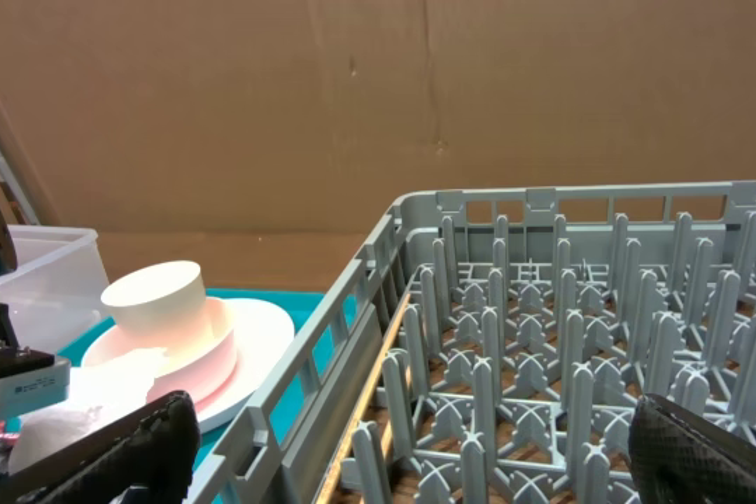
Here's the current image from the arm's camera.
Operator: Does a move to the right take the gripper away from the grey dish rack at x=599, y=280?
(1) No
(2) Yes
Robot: (1) No
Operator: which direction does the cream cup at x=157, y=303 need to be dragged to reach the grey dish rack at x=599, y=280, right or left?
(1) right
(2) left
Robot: (1) right
